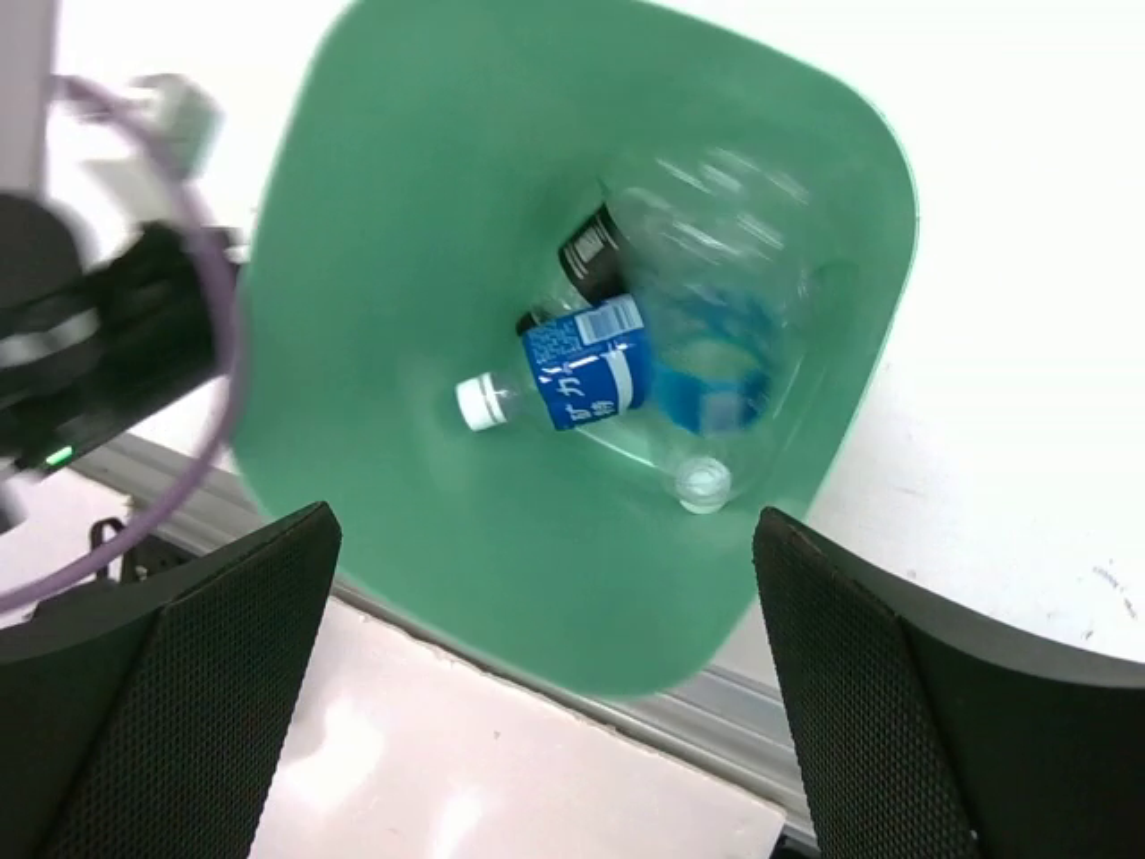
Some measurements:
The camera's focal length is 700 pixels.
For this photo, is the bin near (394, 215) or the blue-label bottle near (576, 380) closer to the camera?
The bin
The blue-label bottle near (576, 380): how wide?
Around 62 millimetres
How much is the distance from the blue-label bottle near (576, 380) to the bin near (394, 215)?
Around 130 millimetres
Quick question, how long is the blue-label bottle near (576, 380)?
Around 112 millimetres
